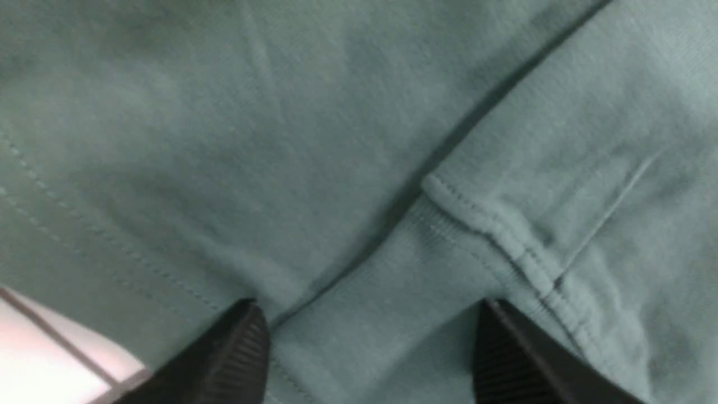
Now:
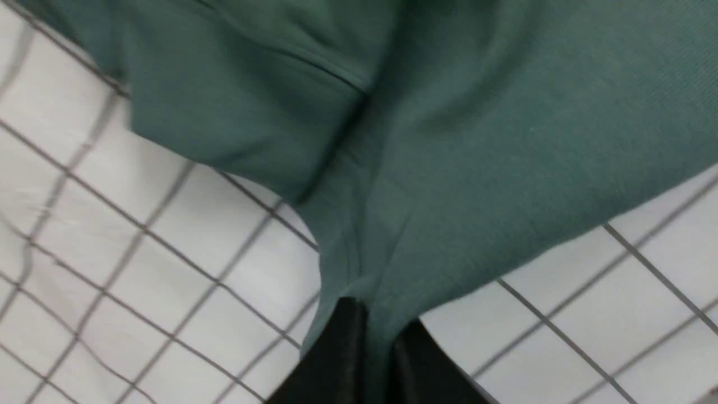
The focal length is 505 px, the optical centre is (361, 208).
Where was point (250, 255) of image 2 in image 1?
out of view
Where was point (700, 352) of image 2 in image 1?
out of view
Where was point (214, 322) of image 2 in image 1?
out of view
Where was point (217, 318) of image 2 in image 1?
out of view
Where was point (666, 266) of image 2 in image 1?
out of view
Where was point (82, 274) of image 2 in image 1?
out of view
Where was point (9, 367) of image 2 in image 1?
out of view
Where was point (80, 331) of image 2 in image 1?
out of view
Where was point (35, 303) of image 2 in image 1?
out of view
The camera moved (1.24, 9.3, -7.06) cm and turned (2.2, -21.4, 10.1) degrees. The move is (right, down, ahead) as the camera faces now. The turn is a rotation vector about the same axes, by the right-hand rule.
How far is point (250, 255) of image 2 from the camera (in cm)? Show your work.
Match in image 1: out of view, so can't triangulate
Estimated depth ≈ 23.0 cm
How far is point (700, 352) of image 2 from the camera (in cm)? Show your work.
Match in image 1: out of view, so can't triangulate
Estimated depth ≈ 22.0 cm
